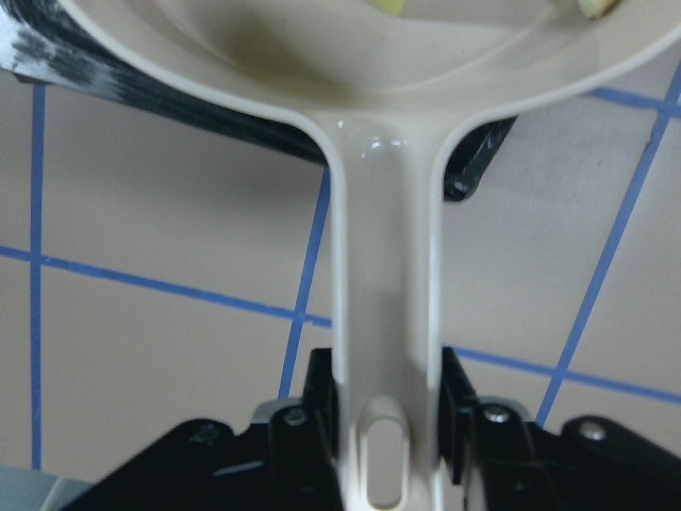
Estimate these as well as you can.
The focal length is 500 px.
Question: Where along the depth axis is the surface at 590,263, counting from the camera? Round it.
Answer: 41 cm.

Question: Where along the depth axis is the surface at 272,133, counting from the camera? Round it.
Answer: 27 cm.

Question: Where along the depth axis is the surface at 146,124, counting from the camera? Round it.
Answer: 39 cm.

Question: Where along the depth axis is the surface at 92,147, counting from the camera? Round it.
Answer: 40 cm.

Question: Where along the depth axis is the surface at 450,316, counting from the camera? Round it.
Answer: 43 cm.

